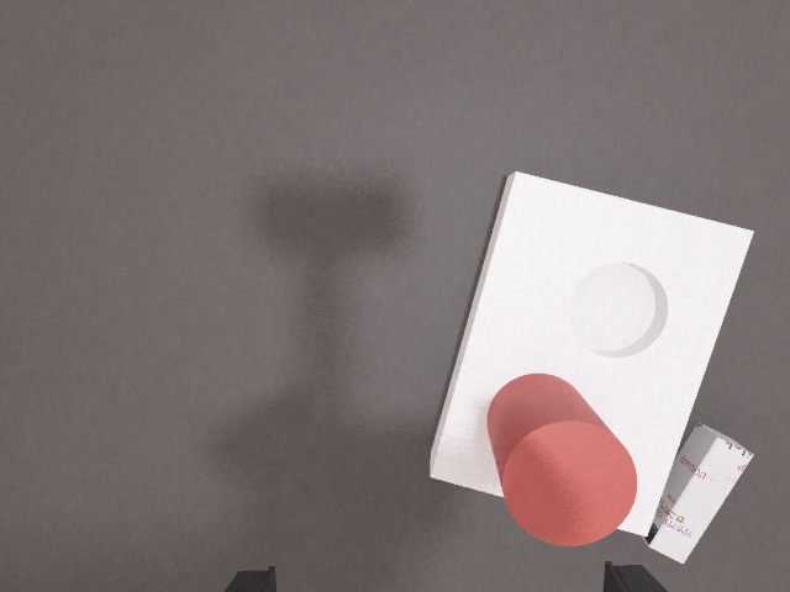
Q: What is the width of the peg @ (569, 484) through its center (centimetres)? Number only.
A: 4.8
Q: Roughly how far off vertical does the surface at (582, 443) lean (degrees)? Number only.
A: 90
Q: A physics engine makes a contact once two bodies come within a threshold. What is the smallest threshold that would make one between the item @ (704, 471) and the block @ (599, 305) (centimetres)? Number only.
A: 0.8
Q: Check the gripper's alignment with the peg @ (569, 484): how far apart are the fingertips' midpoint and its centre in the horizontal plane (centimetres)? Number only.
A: 5.2
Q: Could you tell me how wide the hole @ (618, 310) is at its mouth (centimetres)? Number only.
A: 4.5
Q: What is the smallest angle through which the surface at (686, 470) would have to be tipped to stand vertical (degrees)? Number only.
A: 0
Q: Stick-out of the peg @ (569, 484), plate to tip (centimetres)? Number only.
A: 6.3
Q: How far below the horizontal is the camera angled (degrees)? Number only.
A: 81
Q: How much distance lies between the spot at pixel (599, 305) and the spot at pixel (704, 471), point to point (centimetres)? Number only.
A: 9.6
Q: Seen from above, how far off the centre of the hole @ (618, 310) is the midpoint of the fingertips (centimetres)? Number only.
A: 9.0
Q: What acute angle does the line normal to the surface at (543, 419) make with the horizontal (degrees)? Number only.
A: 1
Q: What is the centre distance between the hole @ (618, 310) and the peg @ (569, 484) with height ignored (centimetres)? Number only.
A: 6.5
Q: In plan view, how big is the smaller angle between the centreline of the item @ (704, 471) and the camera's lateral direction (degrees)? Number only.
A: 64
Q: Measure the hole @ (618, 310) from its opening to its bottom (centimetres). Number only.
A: 1.4
